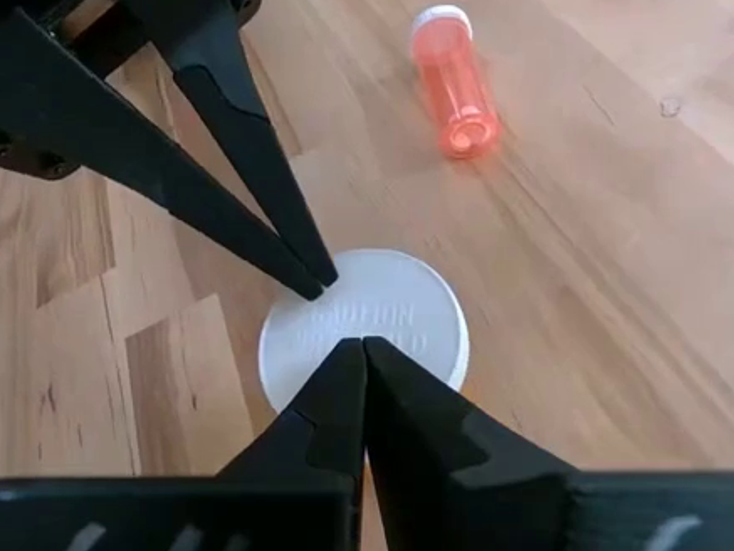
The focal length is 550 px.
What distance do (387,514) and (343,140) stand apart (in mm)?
125

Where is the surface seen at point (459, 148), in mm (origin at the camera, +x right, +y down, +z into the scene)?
(27, -38, 164)

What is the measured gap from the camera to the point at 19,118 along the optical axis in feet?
0.322

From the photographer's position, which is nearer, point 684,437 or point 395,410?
point 395,410

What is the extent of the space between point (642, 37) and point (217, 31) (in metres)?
0.131

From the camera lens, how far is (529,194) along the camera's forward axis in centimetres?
15.5

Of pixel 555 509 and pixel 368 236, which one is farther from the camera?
pixel 368 236

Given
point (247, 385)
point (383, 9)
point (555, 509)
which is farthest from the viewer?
point (383, 9)

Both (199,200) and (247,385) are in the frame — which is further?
(247,385)

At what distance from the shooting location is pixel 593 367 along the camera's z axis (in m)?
0.133

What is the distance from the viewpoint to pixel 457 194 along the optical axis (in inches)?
6.33

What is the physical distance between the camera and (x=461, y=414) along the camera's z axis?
73 mm

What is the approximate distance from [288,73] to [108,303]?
4.14 inches

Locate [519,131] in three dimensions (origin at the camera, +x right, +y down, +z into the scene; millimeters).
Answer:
(45, -43, 164)

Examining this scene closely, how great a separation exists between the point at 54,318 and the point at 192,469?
7.9 centimetres

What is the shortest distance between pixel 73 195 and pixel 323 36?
115 mm

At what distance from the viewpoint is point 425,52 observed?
18.3 centimetres

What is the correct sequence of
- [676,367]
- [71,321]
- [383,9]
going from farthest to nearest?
[383,9] → [71,321] → [676,367]

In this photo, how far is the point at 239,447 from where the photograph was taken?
0.145m

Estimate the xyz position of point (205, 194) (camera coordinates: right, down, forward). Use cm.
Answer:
(-3.4, -1.7, 11.3)

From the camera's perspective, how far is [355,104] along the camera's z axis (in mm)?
185

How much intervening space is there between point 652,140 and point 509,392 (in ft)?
0.262

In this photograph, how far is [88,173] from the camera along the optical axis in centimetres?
20.5
